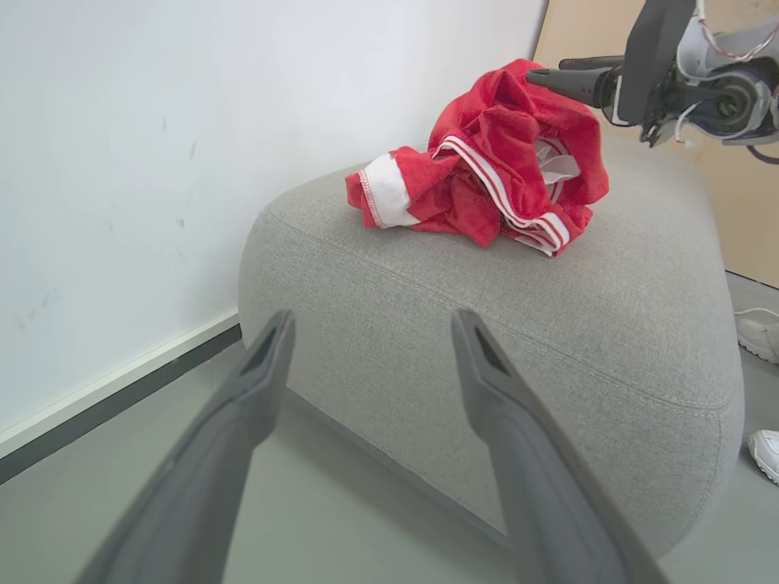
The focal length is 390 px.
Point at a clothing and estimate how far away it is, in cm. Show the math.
Location: (508, 175)
Edges: (440, 117), (537, 248)
Span in pixels = sqrt((537 - 440)^2 + (248 - 117)^2) = 163 px
Physical span: about 16.2 cm
Distance from the camera = focal length * physical span / span in pixels = 390 * 16.2 / 163 = 38.8 cm
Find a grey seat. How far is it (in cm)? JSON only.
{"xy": [608, 317], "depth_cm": 34.4}
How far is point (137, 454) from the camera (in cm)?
52.1
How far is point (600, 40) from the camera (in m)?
1.19
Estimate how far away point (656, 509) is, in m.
0.32
